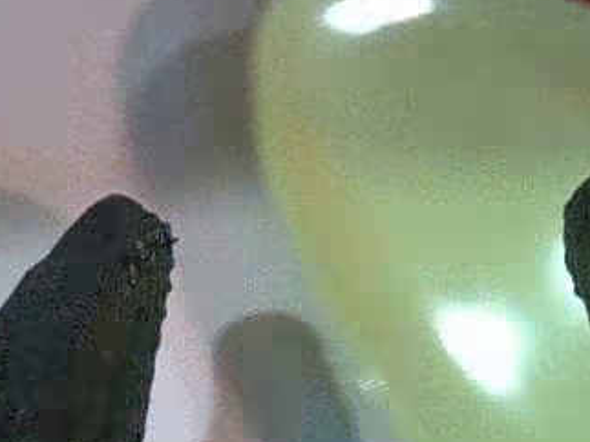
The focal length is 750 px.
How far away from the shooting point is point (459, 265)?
161mm

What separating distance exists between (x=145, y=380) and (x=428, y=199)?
98 mm

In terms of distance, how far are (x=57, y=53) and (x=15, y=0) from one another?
0.019 metres

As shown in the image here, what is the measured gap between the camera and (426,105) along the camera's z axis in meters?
0.192

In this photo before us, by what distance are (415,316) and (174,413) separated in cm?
5.2

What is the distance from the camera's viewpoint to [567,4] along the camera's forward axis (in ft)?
0.796

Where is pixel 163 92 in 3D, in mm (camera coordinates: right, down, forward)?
(-30, -30, 169)

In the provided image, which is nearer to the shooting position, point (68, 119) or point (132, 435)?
point (132, 435)

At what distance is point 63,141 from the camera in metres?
0.152

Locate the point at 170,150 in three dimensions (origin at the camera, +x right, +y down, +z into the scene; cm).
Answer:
(-2.7, -1.5, 15.9)

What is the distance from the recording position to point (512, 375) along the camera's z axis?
14.7cm

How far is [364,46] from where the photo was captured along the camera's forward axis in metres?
0.198

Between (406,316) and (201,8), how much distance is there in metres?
0.098

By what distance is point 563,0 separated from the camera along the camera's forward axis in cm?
24.2

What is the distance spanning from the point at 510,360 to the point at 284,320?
4.7 centimetres

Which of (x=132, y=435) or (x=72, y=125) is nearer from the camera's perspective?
(x=132, y=435)

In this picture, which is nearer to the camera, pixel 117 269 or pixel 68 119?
pixel 117 269

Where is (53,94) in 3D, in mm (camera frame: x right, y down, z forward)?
(-52, -28, 159)

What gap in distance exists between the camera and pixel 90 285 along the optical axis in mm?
79

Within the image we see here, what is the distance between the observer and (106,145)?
0.155 m
